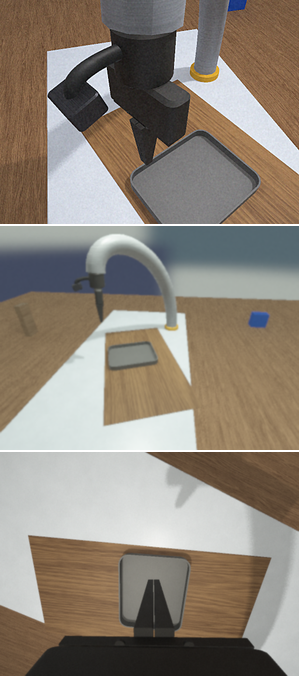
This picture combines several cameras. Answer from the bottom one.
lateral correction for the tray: 4.4 cm left
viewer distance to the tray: 36.0 cm
